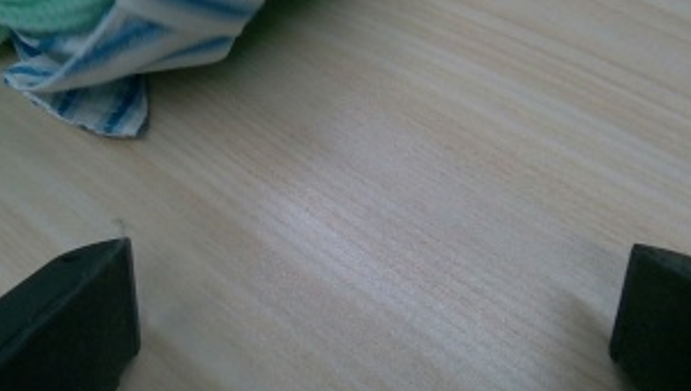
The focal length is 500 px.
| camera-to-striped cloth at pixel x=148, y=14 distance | 101 mm |
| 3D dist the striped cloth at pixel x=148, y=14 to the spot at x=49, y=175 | 45 mm |
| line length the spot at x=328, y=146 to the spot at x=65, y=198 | 61 mm |
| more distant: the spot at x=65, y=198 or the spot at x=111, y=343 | The spot at x=65, y=198 |
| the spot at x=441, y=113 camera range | 126 mm |
